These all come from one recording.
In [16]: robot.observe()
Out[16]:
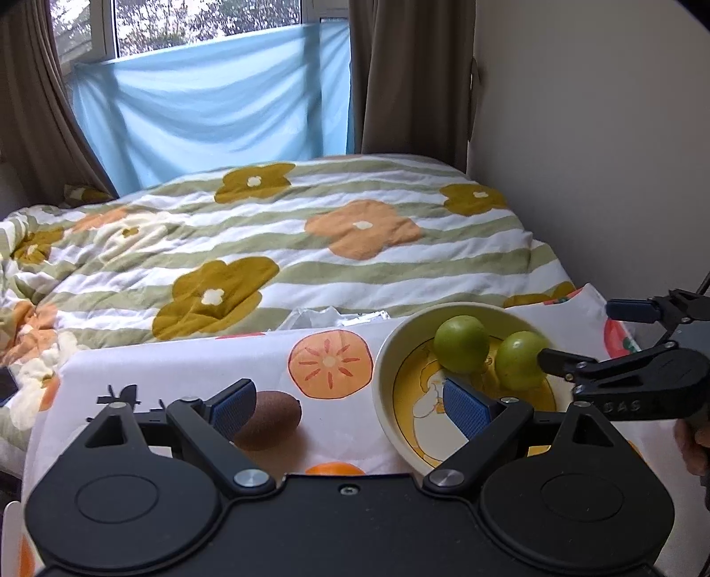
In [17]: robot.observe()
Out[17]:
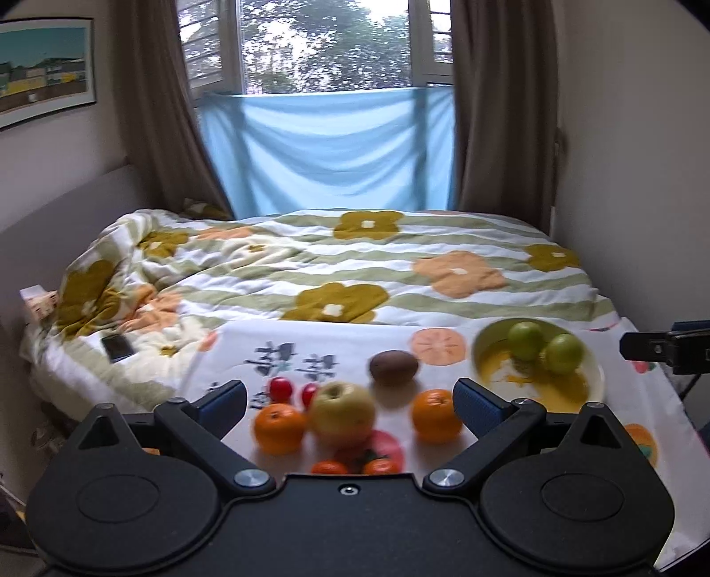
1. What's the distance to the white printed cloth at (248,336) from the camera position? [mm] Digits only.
508
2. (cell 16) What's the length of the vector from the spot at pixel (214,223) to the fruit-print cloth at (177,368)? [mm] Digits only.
695
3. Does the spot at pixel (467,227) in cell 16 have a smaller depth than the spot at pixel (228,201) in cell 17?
yes
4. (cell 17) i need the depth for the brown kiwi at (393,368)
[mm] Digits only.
399
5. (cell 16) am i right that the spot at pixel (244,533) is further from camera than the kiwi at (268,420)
no
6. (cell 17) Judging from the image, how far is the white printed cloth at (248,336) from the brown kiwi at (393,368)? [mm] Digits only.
243
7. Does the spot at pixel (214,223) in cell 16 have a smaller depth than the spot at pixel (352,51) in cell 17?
yes
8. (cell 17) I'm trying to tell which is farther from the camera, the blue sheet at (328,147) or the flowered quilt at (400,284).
blue sheet
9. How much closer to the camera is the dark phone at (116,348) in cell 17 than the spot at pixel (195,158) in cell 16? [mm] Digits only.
543
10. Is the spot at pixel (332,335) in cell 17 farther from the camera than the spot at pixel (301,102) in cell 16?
no
